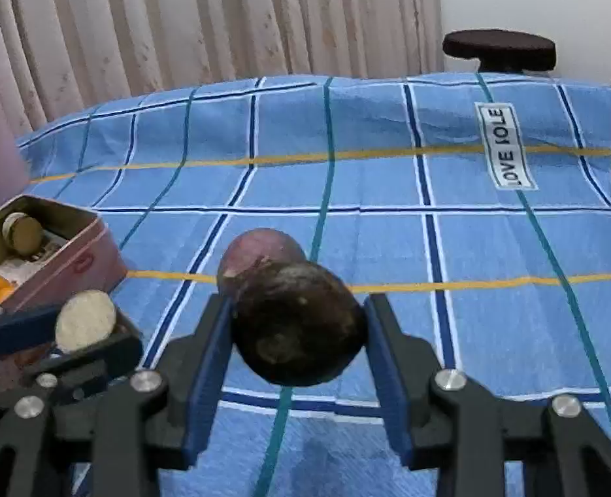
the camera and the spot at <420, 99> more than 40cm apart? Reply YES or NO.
NO
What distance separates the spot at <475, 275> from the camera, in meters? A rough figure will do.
Maybe 0.22m.
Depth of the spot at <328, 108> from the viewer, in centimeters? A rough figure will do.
Approximately 35cm.
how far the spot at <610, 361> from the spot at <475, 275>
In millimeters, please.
Just about 95mm.
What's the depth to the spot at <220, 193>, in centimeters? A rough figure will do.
It's roughly 34cm from the lens.
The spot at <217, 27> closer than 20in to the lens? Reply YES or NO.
NO
